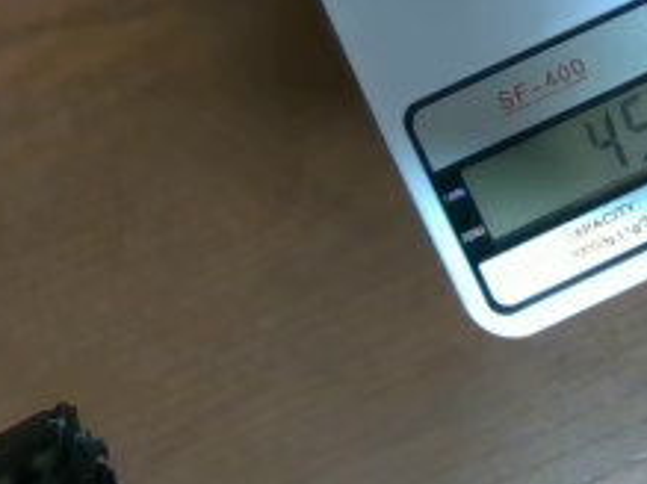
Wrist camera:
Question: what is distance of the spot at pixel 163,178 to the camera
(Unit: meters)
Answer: 0.266 meters.

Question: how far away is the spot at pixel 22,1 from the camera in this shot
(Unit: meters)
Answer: 0.277 meters.

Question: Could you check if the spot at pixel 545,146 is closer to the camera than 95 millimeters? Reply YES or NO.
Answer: NO.

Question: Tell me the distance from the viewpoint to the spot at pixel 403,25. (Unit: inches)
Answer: 9.0 inches.

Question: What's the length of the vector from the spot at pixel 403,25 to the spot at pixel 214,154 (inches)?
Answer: 2.5 inches.

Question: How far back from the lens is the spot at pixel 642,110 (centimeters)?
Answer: 21.9 centimeters.

